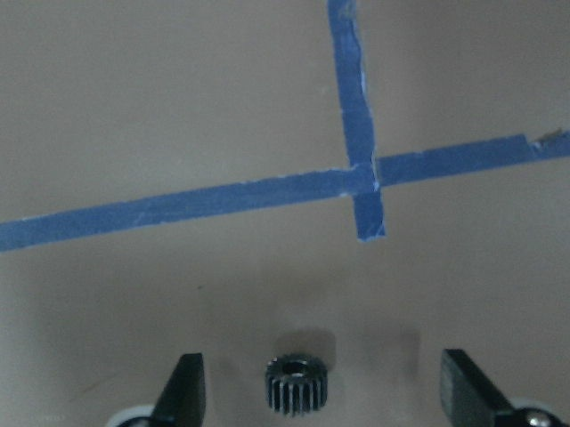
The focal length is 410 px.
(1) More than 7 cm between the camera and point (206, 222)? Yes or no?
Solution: yes
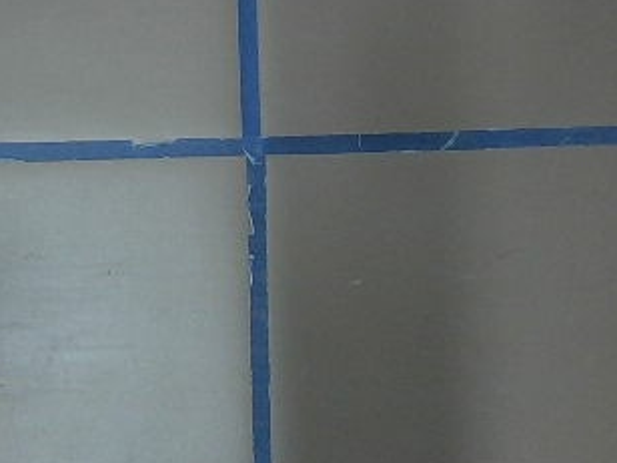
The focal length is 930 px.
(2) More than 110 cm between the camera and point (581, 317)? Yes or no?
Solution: no
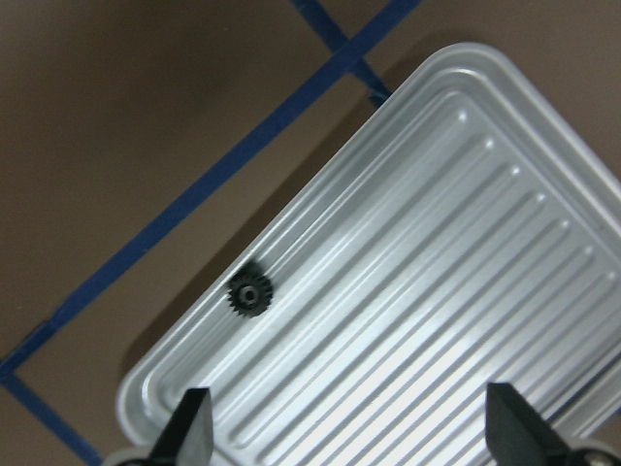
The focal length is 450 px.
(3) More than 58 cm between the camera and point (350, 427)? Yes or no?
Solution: no
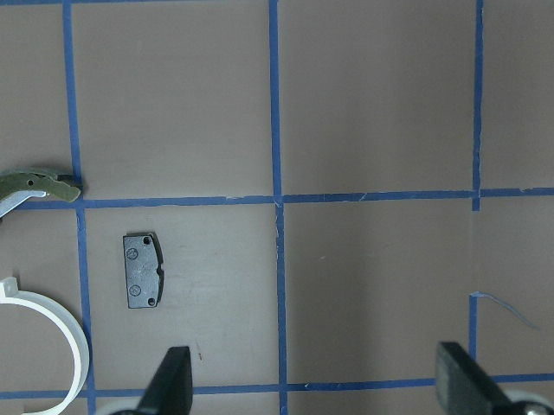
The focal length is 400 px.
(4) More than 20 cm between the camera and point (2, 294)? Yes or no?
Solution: yes
